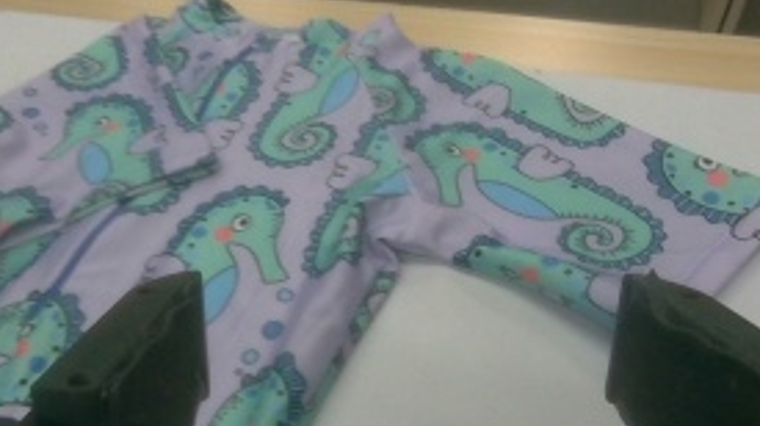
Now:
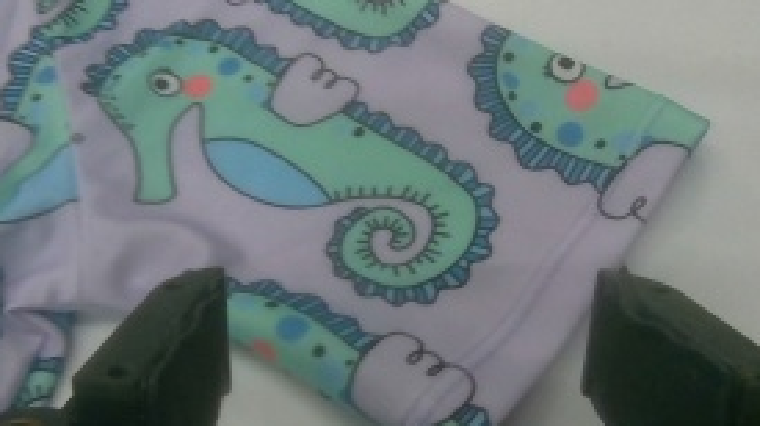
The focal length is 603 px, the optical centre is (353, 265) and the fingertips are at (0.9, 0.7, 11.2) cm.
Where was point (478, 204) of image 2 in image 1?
[653, 228]
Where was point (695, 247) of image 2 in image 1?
out of view
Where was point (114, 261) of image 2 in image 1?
[435, 225]
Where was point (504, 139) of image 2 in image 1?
[667, 198]
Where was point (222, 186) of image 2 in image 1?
[490, 203]
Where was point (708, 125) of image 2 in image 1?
out of view
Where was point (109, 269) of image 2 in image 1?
[432, 229]
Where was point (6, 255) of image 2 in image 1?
[371, 213]
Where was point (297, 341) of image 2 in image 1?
[554, 267]
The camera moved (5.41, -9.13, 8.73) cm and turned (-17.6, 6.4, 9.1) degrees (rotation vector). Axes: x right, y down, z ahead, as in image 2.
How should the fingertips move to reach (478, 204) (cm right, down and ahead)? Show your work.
Same point in image 1: (653, 228)
Lens distortion: small
Without the rotation = (653, 228) rotated by (17.6, -6.4, -9.1) degrees = (568, -5)
Parallax in y = -5 − 204 = -209 px
Pixels from centre = -5 − 265 = -270 px
Depth = (focal length × move down − pixels from centre × move ahead) / parallax = (603 × (-9.13) − (-270) × 8.73) / (-209) = (-5505.39 − (-2357.1)) / (-209) = -3148.29 / (-209) = 15.1 cm
Right of the camera = (x − centre x) × depth / focal length = (478 − 353) × 15.1 / 603 = 3.1 cm
Down from the camera = (y − centre y) × depth / focal length = (204 − 265) × 15.1 / 603 = -1.5 cm
Offset = (right, down, depth) − fingertips = (3.1, -1.5, 15.1) − (0.9, 0.7, 11.2) = (2.2, -2.2, 3.9) cm
Between the fingers? no
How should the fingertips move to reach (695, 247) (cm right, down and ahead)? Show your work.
Same point in image 1: out of view, so can't triangulate
Depth ≈ 14.0 cm
Right of the camera = (x − centre x) × depth / focal length = (695 − 353) × 14.0 / 603 = 7.9 cm
Down from the camera = (y − centre y) × depth / focal length = (247 − 265) × 14.0 / 603 = -0.4 cm
Offset = (right, down, depth) − fingertips = (7.9, -0.4, 14.0) − (0.9, 0.7, 11.2) = (7.0, -1.1, 2.8) cm
Between the fingers? no
